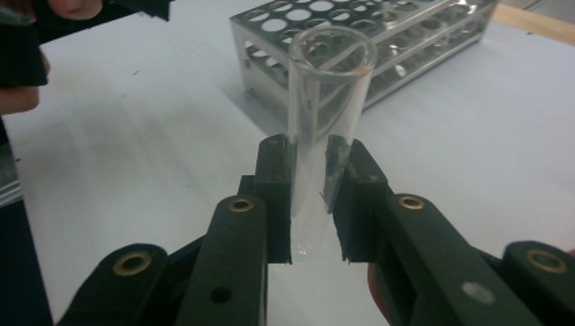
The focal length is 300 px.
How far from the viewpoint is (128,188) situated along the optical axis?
0.226 metres

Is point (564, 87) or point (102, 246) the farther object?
point (564, 87)

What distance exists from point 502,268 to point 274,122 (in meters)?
0.215

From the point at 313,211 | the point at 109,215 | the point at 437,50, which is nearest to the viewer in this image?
the point at 313,211

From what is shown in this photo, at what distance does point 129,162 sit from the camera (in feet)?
0.797

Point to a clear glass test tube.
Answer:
(328, 95)

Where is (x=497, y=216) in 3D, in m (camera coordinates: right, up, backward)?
(0.139, -0.035, -0.193)

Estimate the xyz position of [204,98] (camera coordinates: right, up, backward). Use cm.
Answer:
(-8.1, 6.4, -29.0)

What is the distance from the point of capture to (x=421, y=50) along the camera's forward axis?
0.273 metres

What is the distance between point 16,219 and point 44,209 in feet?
0.180

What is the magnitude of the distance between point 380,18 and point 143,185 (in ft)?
0.727

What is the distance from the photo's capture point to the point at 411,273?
6.0 cm

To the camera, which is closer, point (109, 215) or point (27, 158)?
point (109, 215)

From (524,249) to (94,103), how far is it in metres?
0.347

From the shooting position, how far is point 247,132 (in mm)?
256

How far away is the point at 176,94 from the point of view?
0.297 meters

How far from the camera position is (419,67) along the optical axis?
0.915 ft

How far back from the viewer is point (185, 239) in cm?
19.6
